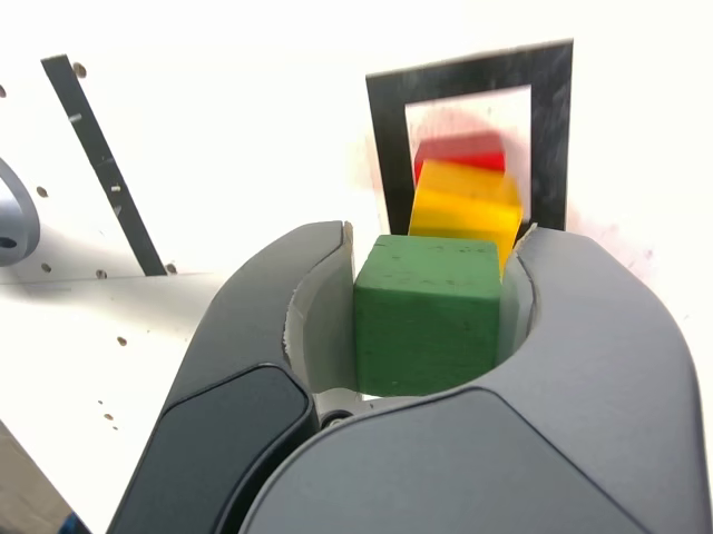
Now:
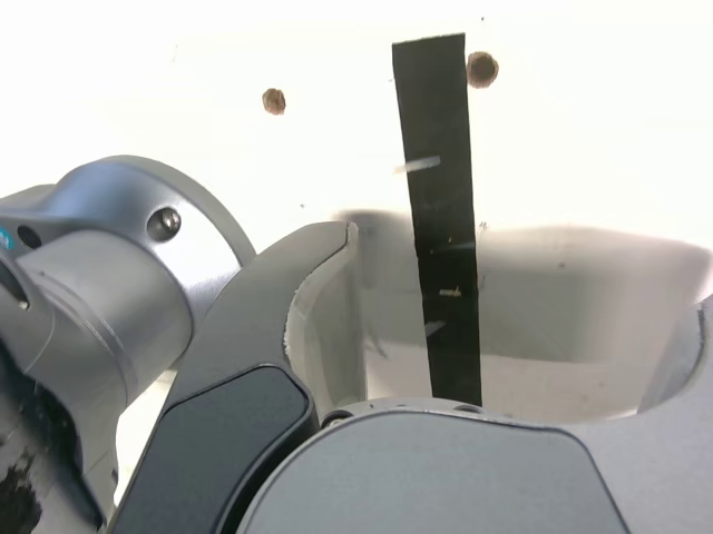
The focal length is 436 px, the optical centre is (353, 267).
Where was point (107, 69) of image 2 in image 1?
out of view
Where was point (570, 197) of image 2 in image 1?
[139, 126]
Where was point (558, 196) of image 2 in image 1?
[135, 126]
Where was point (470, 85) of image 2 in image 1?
[77, 74]
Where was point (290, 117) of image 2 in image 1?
[7, 96]
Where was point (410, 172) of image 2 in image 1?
[71, 122]
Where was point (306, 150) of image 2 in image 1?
[22, 114]
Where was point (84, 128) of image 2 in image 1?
out of view
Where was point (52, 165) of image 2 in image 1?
out of view
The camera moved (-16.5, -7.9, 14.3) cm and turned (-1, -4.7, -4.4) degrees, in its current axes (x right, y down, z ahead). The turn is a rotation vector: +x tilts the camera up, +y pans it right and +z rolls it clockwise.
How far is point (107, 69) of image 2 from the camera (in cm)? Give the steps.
Same point in image 1: out of view, so can't triangulate
Depth by eye ≈ 15.6 cm
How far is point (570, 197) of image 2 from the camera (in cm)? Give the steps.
Same point in image 1: (139, 126)
Lens distortion: small
Without the rotation = (139, 126) rotated by (1, 4.7, 4.4) degrees = (192, 108)
Parallax in x = 192 − 570 = -378 px
Pixels from centre = 192 − 353 = -161 px
Depth = (focal length × move right − pixels from centre × move ahead) / parallax = (436 × (-16.5) − (-161) × 14.3) / (-378) = (-7194 − (-2302.3)) / (-378) = -4891.7 / (-378) = 12.9 cm
